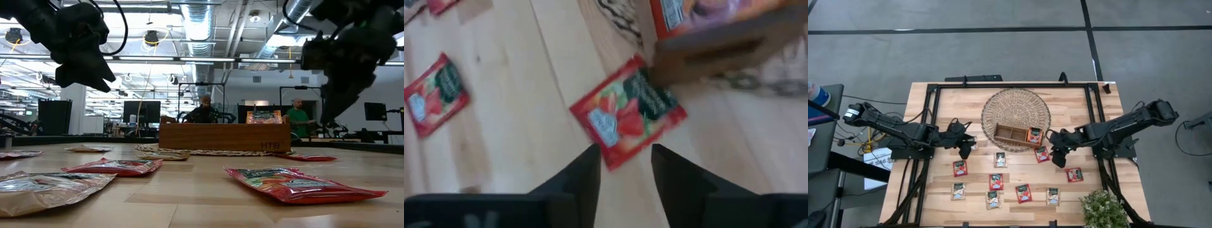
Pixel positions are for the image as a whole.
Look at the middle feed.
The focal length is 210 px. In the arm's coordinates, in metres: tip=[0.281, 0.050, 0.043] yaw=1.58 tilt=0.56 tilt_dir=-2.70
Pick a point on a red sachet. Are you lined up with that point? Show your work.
Red sachet: pixel (628, 113)
Spot straight below the gripper: (637, 148)
Error right in the image ≈ -0.007 m
Error up in the image ≈ 0.028 m
Image right, in the arm's axes = (cos(yaw), sin(yaw)) = (cos(1.58), sin(1.58)) = (-0.009, 1.000)
Image up, in the arm's axes = (-sin(yaw), cos(yaw)) = (-1.000, -0.009)
Move = error right × image right + error up × image up = -0.007 × (-0.009, 1.000) + 0.028 × (-1.000, -0.009) = (-0.028, -0.007) m
New position = tip + move = (0.281, 0.050) + (-0.028, -0.007) = (0.253, 0.043) m
Length of the move = √((-0.028)² + (-0.007)²) = 0.029 m
Lined up (within 0.02 m)? 0.029 ≥ 0.02, so no
